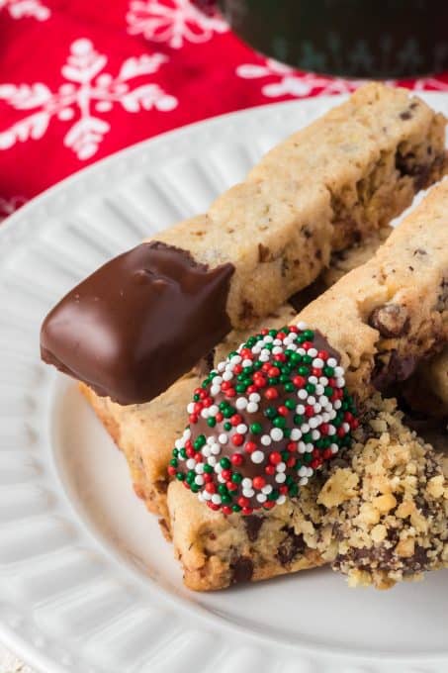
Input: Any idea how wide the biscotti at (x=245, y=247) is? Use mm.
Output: 23 mm.
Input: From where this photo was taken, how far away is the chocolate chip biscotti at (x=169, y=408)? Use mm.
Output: 288 mm.
